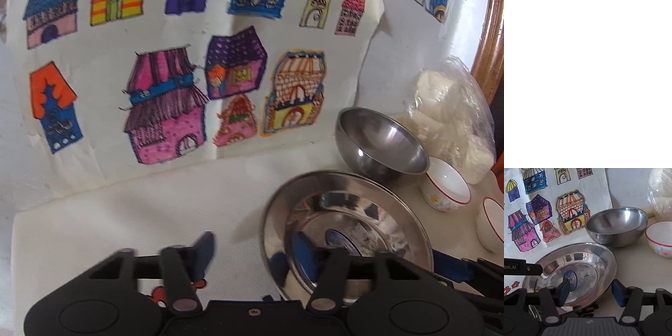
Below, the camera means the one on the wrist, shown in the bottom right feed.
object width the steel bowl @ column 617, row 227 (inches):
4.4
foreground pick, the floral white bowl @ column 670, row 239 vs the steel bowl @ column 617, row 227:
floral white bowl
lens-to-steel plate @ column 575, row 269 distance (inches):
7.9
